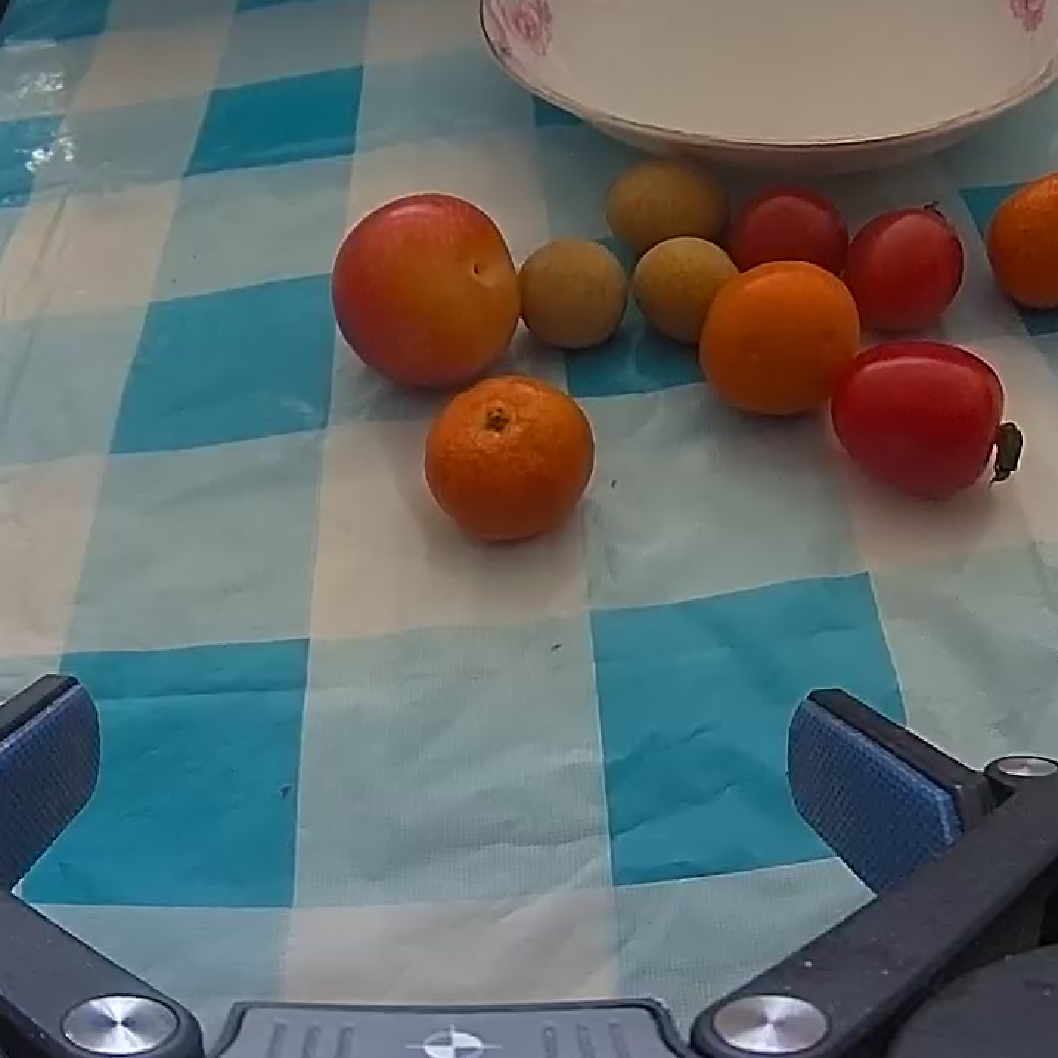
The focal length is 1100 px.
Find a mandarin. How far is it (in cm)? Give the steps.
Pixel: (778, 335)
Endpoints: (779, 261), (779, 415)
Size in the image = 415 − 261 = 154 px
True size ≈ 3.3 cm
Distance = focal length × true size / size in the image = 1100 × 3.3 / 154 = 23.6 cm
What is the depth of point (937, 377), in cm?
20.3
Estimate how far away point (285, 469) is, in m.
0.252
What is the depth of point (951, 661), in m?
0.189
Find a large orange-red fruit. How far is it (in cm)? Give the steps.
Pixel: (425, 289)
Endpoints: (425, 194), (425, 387)
Size in the image = 387 − 194 = 193 px
True size ≈ 4.4 cm
Distance = focal length × true size / size in the image = 1100 × 4.4 / 193 = 25.1 cm
